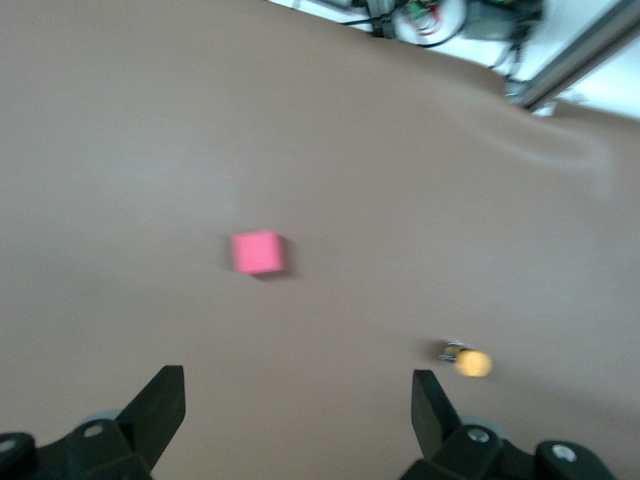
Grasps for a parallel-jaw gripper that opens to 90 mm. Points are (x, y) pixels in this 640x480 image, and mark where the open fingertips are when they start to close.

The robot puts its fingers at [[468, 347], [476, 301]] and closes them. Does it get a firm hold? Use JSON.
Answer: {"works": false, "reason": "finger_hits_object"}

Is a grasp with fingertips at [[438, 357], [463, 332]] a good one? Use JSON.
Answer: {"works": false, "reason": "slips"}

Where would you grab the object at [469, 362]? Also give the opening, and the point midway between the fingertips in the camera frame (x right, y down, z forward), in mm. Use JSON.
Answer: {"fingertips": [[455, 374], [477, 343]], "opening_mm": 58, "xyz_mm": [219, 175, 588]}

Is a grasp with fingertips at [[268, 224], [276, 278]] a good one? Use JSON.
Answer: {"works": true}

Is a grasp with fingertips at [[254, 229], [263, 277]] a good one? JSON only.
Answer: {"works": true}

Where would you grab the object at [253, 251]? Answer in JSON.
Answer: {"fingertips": [[235, 256], [287, 249]]}

